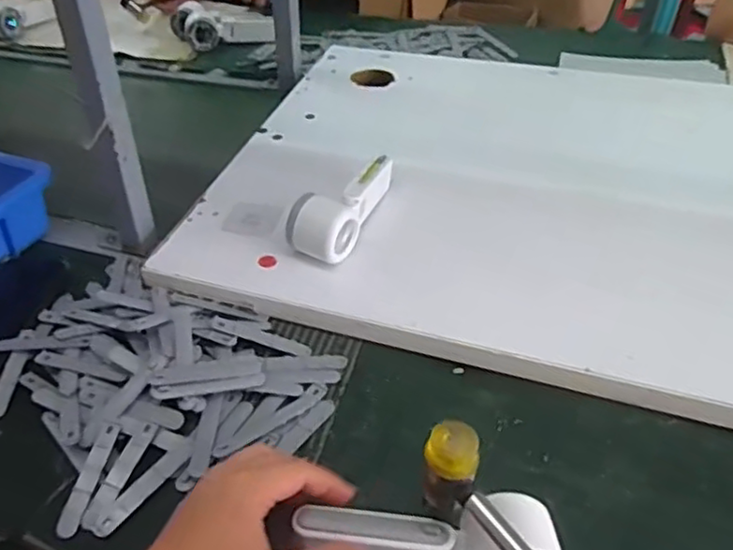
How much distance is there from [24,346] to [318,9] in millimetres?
1170

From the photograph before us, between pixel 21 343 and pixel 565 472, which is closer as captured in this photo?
pixel 565 472

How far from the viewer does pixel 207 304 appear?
62.7 cm

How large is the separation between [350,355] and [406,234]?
0.549ft

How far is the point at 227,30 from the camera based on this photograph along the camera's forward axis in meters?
1.191

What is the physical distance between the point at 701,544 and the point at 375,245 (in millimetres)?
370

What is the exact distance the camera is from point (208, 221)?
2.362ft

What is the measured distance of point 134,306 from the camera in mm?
615

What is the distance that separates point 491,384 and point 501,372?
0.014 m

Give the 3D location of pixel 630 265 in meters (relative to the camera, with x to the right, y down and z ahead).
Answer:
(0.268, -0.009, 0.730)

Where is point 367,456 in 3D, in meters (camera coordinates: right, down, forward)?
(-0.001, 0.143, 0.525)

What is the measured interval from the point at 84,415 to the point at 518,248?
47.0 cm

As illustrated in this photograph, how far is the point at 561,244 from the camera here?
0.744 meters

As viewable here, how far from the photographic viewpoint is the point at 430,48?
114.0 cm

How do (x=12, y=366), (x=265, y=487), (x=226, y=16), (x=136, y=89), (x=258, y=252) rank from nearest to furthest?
(x=265, y=487) → (x=12, y=366) → (x=258, y=252) → (x=136, y=89) → (x=226, y=16)

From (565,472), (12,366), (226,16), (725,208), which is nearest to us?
(565,472)

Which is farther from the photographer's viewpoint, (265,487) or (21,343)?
(21,343)

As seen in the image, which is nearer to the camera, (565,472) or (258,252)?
(565,472)

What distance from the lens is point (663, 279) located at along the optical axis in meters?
0.718

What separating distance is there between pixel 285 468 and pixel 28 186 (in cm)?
47.0

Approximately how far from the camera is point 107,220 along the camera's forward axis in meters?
0.785

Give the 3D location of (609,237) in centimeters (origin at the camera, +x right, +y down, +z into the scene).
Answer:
(25.4, -4.0, 74.9)

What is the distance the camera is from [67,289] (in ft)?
2.191
